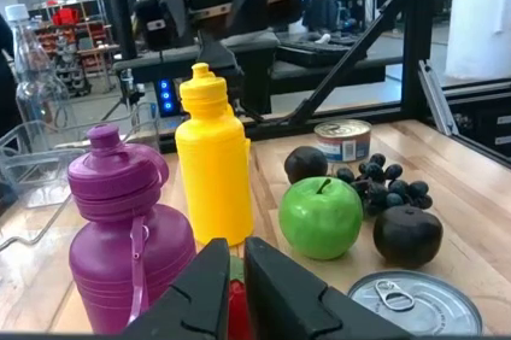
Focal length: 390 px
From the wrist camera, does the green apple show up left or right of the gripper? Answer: right
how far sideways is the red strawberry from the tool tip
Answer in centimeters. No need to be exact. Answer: right: 2 centimeters
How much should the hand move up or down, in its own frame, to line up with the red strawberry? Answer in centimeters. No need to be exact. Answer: down: 14 centimeters
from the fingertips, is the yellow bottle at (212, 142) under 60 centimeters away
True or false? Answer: true
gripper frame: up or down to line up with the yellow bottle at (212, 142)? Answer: down
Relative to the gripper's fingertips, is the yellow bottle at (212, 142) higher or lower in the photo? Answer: higher
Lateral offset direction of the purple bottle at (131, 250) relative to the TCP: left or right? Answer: left
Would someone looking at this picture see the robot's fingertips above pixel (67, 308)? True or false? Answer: true
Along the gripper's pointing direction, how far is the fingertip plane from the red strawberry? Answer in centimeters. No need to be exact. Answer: 14 centimeters
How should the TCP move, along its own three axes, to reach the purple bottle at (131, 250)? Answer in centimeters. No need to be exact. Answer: left: 4 centimeters, then down: 4 centimeters, then forward: 8 centimeters
